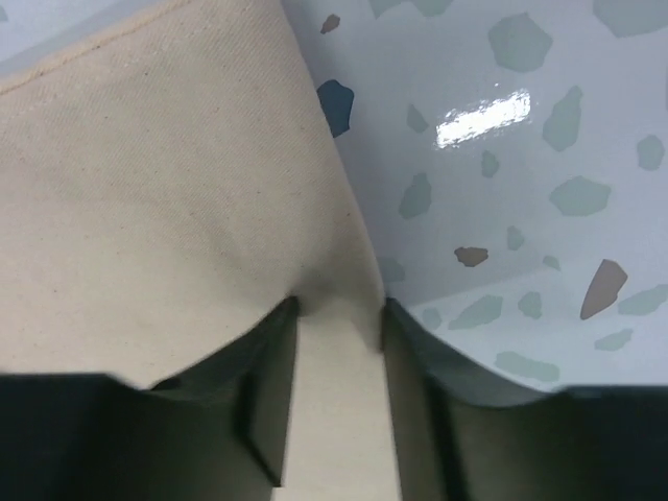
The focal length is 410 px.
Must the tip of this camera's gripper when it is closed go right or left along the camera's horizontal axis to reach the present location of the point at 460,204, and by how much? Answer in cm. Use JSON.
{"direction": "right", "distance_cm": 3.7}

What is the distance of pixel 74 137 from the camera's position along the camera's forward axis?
4.38 inches

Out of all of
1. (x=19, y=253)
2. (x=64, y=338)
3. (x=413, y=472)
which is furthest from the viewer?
(x=64, y=338)

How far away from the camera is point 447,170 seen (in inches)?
4.66

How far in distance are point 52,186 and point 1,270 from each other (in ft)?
0.15

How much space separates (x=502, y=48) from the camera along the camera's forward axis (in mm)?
98

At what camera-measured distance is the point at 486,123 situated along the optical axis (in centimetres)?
11.0

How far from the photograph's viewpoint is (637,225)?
12.7cm

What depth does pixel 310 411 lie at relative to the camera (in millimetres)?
184

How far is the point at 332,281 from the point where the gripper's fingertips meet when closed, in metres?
0.01

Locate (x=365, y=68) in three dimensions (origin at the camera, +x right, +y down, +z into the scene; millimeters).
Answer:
(6, -47, 102)

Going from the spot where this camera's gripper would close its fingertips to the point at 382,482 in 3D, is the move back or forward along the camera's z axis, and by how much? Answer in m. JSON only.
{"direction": "forward", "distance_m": 0.075}

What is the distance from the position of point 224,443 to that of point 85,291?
115 millimetres

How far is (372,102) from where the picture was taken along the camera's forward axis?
0.353ft

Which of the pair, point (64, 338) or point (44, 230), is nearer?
point (44, 230)

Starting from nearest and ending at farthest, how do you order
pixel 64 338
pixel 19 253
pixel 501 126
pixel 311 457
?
1. pixel 501 126
2. pixel 19 253
3. pixel 64 338
4. pixel 311 457

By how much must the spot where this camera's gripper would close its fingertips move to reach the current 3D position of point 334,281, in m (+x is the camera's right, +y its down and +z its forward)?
(-0.001, -0.010, -0.011)

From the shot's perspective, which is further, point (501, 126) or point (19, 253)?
point (19, 253)

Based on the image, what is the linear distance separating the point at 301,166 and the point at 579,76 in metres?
0.07

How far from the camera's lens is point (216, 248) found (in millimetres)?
132

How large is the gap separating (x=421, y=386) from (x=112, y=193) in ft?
0.34

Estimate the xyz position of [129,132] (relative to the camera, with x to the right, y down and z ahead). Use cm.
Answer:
(-5.8, -3.4, 11.0)

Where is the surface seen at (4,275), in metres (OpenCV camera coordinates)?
(-0.117, 0.006, 0.141)

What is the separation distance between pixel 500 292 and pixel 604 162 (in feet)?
0.17

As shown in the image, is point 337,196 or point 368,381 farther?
point 368,381

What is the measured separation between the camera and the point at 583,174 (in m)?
0.12

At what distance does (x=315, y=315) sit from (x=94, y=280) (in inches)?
3.06
